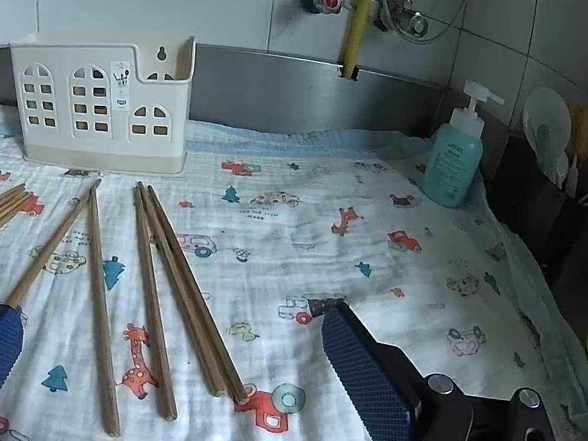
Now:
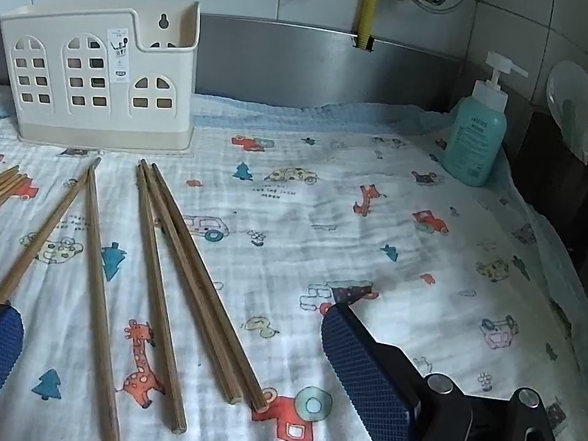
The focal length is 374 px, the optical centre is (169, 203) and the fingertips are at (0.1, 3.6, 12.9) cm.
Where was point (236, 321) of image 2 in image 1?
[222, 326]
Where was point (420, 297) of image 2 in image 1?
[390, 308]
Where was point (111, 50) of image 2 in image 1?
[113, 81]
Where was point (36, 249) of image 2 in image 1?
[43, 261]
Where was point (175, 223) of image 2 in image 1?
[169, 239]
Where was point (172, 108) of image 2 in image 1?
[167, 135]
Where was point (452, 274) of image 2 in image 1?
[422, 289]
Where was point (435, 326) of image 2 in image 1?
[403, 335]
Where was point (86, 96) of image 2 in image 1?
[89, 122]
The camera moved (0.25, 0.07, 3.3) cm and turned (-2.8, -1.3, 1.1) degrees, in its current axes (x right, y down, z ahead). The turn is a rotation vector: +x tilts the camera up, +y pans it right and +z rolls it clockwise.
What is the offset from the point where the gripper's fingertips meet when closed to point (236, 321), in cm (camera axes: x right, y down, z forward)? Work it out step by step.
In image 1: (222, 326)
Lens distortion: too large to triangulate
Depth ≈ 21.4 cm
Right of the camera ≈ 4.0 cm
Down from the camera ≈ 7.1 cm
Offset = (right, down, depth) − fingertips = (4.0, 7.1, 21.4) − (0.1, 3.6, 12.9) = (3.9, 3.5, 8.5) cm
Would closing now pinch that exact spot? no
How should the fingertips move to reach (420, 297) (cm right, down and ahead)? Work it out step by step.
In image 1: (390, 308)
Lens distortion: too large to triangulate
Depth ≈ 21.0 cm
Right of the camera ≈ 17.3 cm
Down from the camera ≈ 6.5 cm
Offset = (right, down, depth) − fingertips = (17.3, 6.5, 21.0) − (0.1, 3.6, 12.9) = (17.2, 2.9, 8.1) cm
Would closing now pinch that exact spot? no
